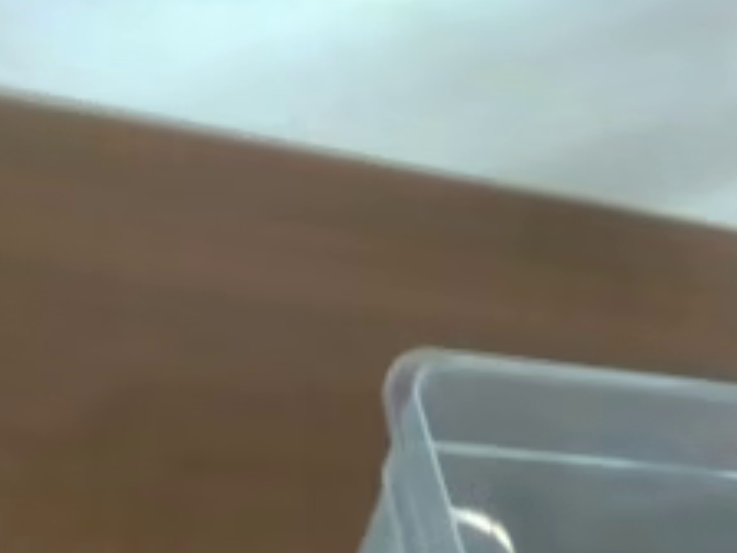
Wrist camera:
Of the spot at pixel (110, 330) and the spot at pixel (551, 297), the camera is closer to the spot at pixel (110, 330).
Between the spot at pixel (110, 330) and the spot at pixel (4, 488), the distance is 3.9 inches.
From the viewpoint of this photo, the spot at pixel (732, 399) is 13.7 inches away.
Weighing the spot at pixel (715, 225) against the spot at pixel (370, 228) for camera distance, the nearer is the spot at pixel (370, 228).
